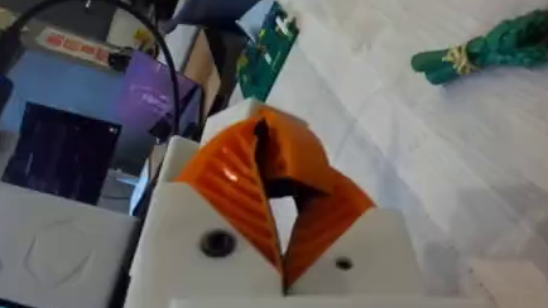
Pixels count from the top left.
At what distance from the camera does the green vegetable at (493, 46) appear?
Approximately 28.1 cm
The point at (450, 100) vs the point at (408, 66): is the first one nearer the camera? Reply YES or NO.
YES
Checking: how far is the point at (436, 131) from my camera right now?
Approximately 34.4 cm
What's the camera depth reading for the point at (125, 105)?
Approximately 162.1 cm
From this vantage point, how far off is the point at (72, 48)?
Approximately 308.8 cm
How far is the point at (254, 237) away from the green vegetable at (493, 46)?
Approximately 21.6 cm
